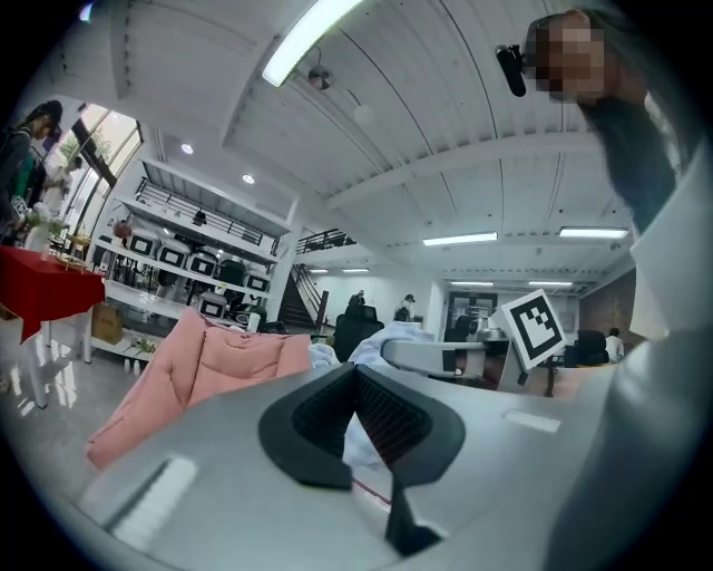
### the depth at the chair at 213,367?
0.56 m from the camera.

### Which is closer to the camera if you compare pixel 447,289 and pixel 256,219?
It's pixel 256,219.

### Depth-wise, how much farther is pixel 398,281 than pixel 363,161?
Approximately 2.99 m.

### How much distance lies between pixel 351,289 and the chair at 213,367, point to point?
It's about 4.91 m.

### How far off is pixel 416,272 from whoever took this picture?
4.84 m.

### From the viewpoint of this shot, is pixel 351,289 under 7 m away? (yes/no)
Yes

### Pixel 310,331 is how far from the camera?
Pixel 310,331 sits about 5.23 m away.

